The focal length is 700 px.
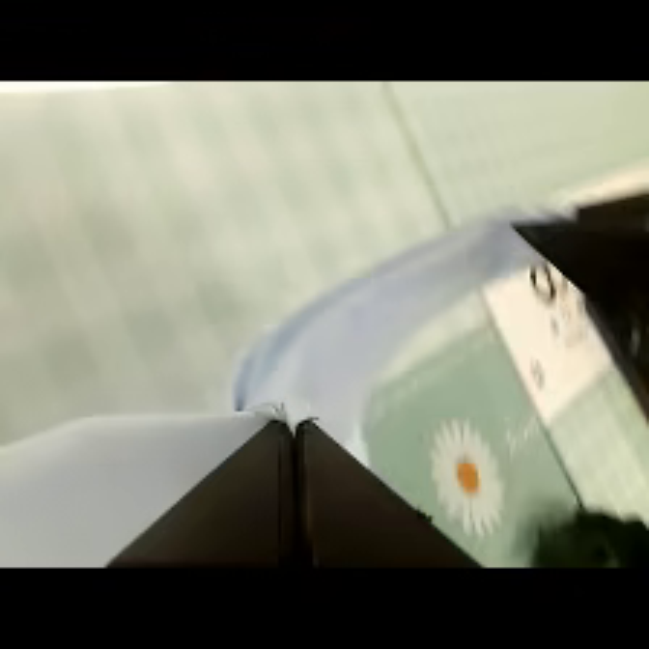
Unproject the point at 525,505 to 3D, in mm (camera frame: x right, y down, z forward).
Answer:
(268, 204, 835)

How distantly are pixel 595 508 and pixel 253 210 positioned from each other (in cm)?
60.9

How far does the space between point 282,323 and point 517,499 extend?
1.226 ft

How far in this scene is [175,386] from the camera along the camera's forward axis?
0.59m

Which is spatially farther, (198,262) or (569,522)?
(569,522)

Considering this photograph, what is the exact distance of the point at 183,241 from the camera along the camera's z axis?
0.64 metres

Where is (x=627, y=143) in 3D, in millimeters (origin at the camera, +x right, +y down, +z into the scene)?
(668, -396, 1430)

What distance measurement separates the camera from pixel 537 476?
34.18 inches

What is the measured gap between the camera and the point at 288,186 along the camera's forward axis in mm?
743

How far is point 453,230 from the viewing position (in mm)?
921

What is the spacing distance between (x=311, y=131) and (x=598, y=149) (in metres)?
0.78

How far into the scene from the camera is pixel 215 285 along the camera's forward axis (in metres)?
0.65

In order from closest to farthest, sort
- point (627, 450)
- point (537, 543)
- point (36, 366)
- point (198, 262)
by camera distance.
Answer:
point (36, 366) < point (198, 262) < point (537, 543) < point (627, 450)

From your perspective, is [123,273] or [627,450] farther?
[627,450]

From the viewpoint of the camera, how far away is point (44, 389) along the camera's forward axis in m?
0.52

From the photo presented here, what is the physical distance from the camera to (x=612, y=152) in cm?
136.8

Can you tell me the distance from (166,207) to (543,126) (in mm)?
811

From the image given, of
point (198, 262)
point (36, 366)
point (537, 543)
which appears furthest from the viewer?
point (537, 543)

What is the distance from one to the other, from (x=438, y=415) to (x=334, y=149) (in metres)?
0.33

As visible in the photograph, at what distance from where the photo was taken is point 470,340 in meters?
0.88

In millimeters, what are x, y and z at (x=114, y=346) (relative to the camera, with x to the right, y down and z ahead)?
(-152, 8, 562)

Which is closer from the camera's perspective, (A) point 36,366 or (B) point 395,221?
(A) point 36,366

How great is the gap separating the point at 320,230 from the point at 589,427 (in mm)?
516
